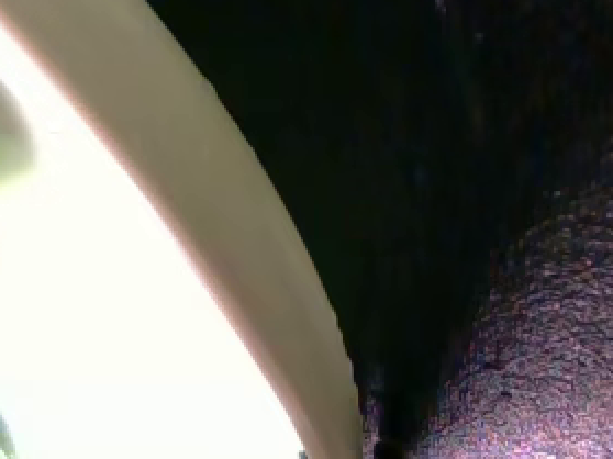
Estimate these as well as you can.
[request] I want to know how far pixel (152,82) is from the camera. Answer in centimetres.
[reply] Maybe 6.9 centimetres.
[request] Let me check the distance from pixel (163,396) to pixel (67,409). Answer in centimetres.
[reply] ~2.5 centimetres
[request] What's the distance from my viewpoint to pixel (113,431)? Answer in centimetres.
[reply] I'd say 12.5 centimetres.
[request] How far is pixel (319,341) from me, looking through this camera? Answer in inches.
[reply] 3.2 inches.
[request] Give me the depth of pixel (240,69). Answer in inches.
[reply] That's 3.6 inches.
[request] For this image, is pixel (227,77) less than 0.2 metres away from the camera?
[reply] yes
